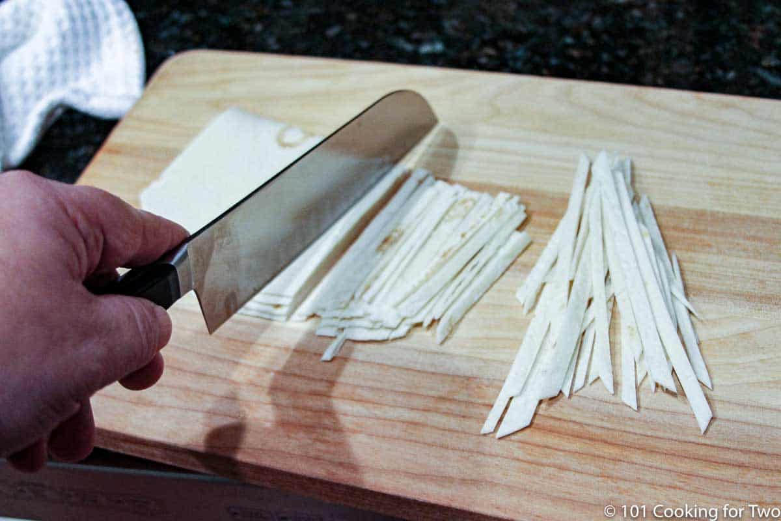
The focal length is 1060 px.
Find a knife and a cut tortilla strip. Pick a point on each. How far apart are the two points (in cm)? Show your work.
Knife: pixel (282, 212), depth ≈ 60.3 cm
Cut tortilla strip: pixel (664, 321), depth ≈ 58.0 cm
Difference in the image plane ≈ 21.9 cm
Depth difference = 60.3 - 58.0 = 2.3 cm
Straight-line distance = sqrt(difference in the image plane^2 + depth difference^2) = sqrt(21.9^2 + 2.3^2) = 22.0 cm
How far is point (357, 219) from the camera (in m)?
0.659
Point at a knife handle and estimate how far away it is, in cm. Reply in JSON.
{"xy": [156, 279], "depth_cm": 51.9}
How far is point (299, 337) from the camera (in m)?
0.613
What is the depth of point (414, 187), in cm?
68.1
